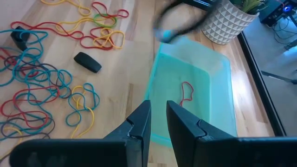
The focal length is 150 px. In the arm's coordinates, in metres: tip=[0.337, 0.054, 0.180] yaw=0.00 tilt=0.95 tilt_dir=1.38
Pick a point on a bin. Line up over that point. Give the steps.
Bin: pixel (195, 88)
Going straight down, the gripper lands at: (125, 148)
Offset right in the image ≈ 0.168 m
Offset up in the image ≈ 0.154 m
Image right, in the arm's axes = (cos(yaw), sin(yaw)) = (cos(0.00), sin(0.00)) = (1.000, 0.000)
Image up, in the arm's axes = (-sin(yaw), cos(yaw)) = (0.000, 1.000)
Move = offset right × image right + offset up × image up = 0.168 × (1.000, 0.000) + 0.154 × (0.000, 1.000) = (0.168, 0.154) m
New position = tip + move = (0.337, 0.054) + (0.168, 0.154) = (0.505, 0.208) m
Distance to move = √(0.168² + 0.154²) = 0.228 m
Lined up already (within 0.02 m)? 0.228 ≥ 0.02, so no
